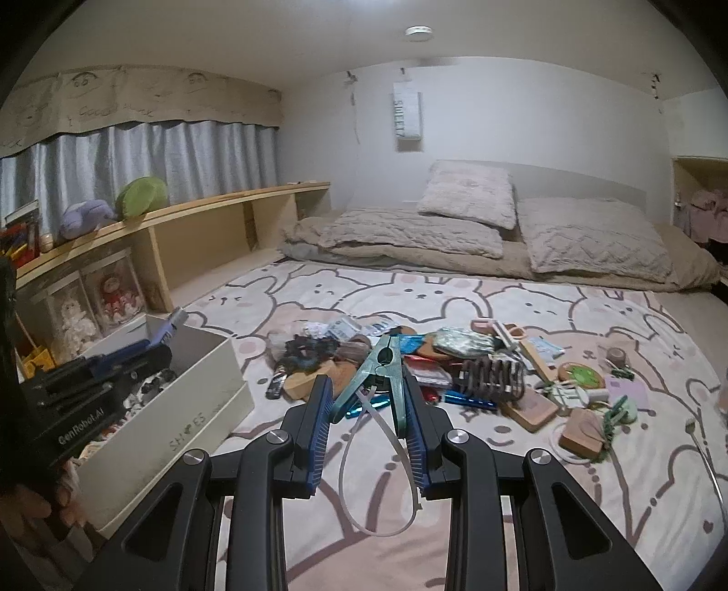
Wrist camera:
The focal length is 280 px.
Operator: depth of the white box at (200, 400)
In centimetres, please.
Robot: 28.5 cm.
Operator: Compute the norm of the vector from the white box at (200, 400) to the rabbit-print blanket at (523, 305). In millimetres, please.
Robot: 716 mm.
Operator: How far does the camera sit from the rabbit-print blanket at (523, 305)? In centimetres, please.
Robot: 64.6 cm.
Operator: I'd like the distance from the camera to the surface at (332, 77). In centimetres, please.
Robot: 109.0 cm.
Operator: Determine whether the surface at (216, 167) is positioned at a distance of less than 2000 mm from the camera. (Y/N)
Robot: Y.
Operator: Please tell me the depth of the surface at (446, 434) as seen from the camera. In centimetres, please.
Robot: 7.5 cm.
